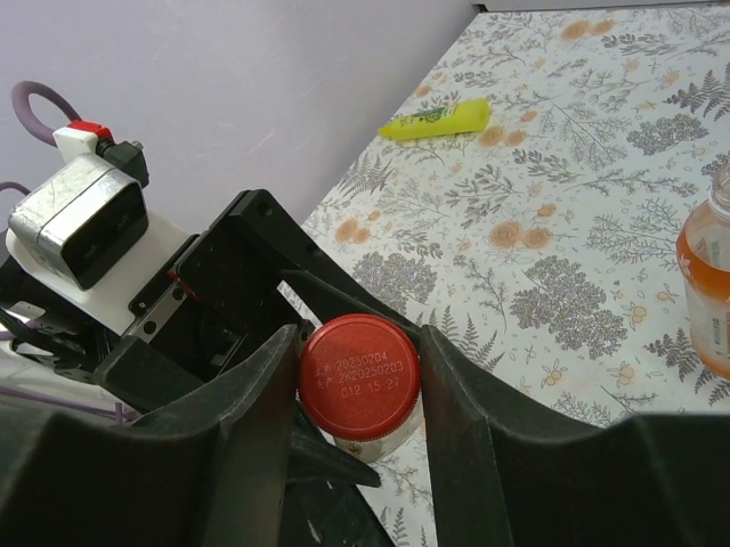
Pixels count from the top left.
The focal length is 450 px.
Prompt: If a laser pointer held at the red cap @ (361, 370) put its dot on the orange bottle @ (703, 244), in which direction across the image was it shining, left or right?
Response: Right.

Prompt: With two side-by-side cameras at this spot, which would have the smaller pixel offset between views: the orange bottle @ (703, 244) or the red cap @ (361, 370)?
Response: The orange bottle.

Prompt: With the camera held level facing north, which way from centre lies the orange bottle @ (703, 244), east or west?
Response: East.

Prompt: Suppose the lens is sharp at the distance of the red cap @ (361, 370). Is the orange bottle @ (703, 244) blurry from being in front of the focus or behind the focus?
Response: Behind the focus.

